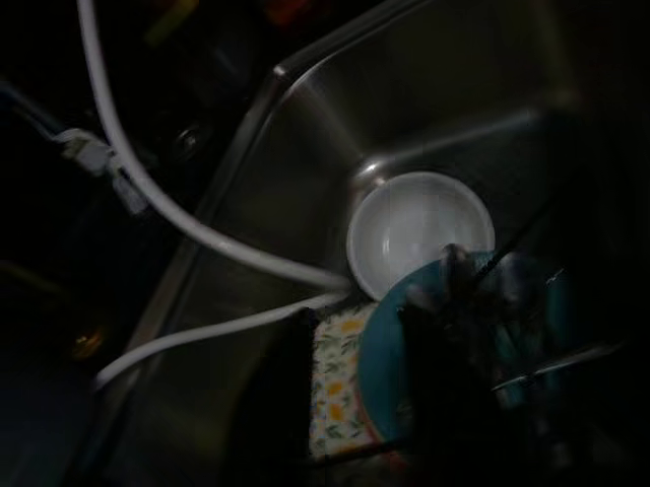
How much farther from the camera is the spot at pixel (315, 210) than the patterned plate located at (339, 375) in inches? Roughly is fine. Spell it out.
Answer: four inches
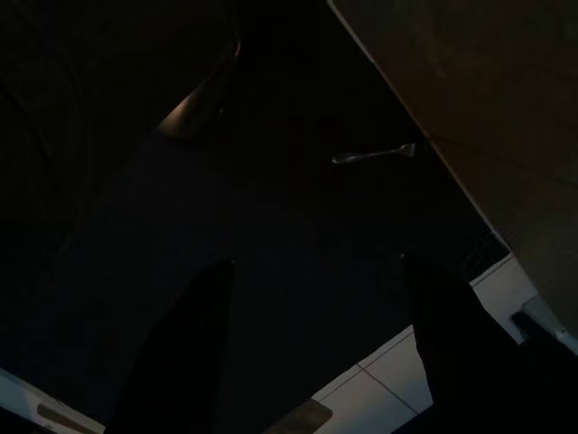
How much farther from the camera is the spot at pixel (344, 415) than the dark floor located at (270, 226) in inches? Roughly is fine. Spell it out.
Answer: seven inches
